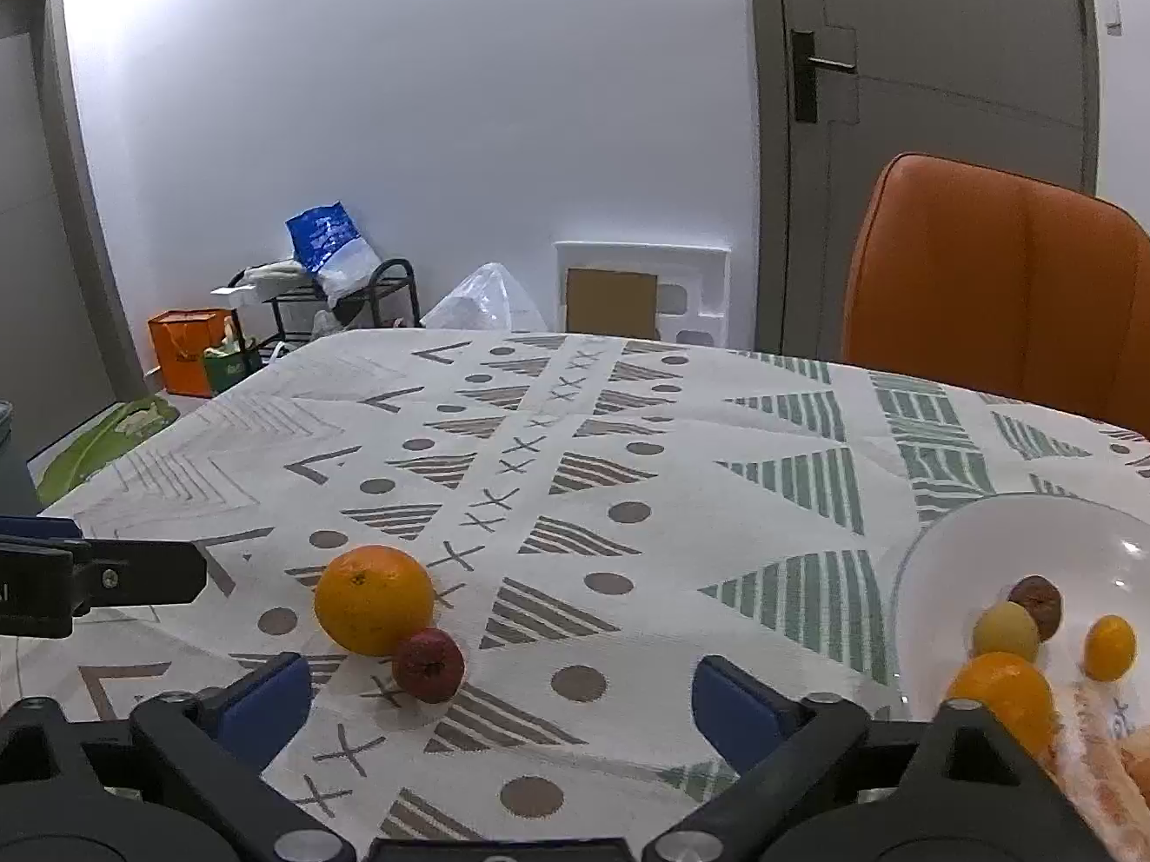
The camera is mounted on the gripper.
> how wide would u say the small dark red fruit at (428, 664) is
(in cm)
2.3
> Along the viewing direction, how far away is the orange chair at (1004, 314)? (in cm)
50.5
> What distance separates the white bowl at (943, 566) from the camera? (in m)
0.191
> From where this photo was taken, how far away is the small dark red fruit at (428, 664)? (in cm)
20.4
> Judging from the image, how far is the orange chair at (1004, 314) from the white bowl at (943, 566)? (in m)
0.532
